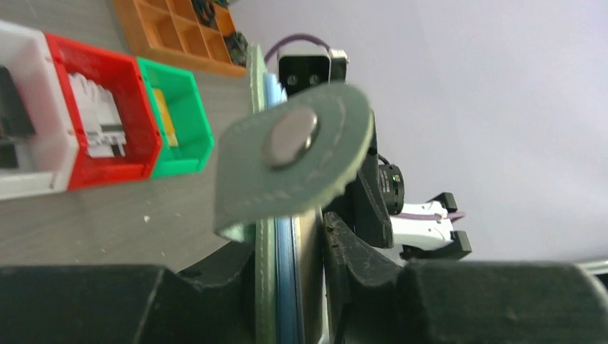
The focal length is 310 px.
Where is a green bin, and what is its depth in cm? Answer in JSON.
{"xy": [191, 132], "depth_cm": 57.7}
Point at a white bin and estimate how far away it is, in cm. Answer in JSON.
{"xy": [47, 154], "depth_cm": 35.6}
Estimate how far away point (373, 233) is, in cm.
17.0
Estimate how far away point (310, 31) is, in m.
0.88
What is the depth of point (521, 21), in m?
0.71
